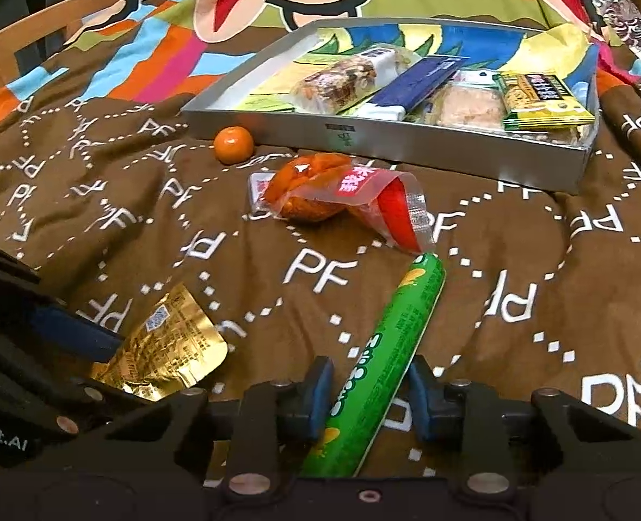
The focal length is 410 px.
The vector from the surface at 508,368 to the surface at 540,375 has a length of 1.3 centimetres.
Between the surface at 343,350 and the surface at 587,99, the one lying at greater depth is the surface at 587,99.
As the crow flies, the surface at 343,350 to the surface at 485,331 is 5.8 centimetres.
The surface at 134,308 has a depth from the camera of 21.3 centimetres.
The vector from the surface at 134,308 to the surface at 188,96 has a length of 27.2 centimetres.
